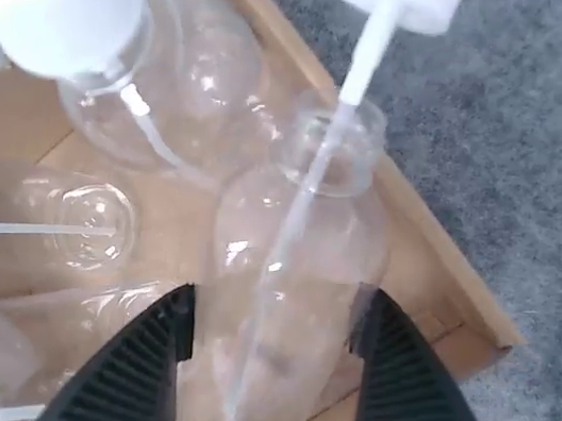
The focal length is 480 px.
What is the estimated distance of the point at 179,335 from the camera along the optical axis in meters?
0.118

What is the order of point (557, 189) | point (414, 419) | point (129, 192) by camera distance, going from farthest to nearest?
point (129, 192), point (557, 189), point (414, 419)

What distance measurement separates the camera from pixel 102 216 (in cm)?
21.1

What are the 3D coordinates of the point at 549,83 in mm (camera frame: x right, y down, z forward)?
(87, -41, 158)

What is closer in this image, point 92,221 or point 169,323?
point 169,323

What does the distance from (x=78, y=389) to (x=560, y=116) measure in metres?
0.157

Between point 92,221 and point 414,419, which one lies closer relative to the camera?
point 414,419

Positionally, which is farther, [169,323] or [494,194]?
[494,194]

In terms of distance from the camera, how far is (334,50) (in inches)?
7.15

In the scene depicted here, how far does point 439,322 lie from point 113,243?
138mm

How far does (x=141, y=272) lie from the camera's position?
0.207 meters

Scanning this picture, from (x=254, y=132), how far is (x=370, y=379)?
0.113m

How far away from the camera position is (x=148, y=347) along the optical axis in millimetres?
106

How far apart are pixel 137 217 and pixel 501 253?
5.64 inches

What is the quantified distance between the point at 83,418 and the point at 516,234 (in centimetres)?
13.8

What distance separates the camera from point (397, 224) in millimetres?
169

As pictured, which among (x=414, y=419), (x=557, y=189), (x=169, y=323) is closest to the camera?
(x=414, y=419)

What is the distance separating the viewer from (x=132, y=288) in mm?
208

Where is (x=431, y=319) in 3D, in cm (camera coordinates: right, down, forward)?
(5.3, 3.8, 16.8)

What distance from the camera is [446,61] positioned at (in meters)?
0.167

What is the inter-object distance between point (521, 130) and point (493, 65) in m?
0.024

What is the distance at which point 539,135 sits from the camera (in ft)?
0.517

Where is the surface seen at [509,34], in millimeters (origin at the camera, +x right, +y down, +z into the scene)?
(76, -58, 163)
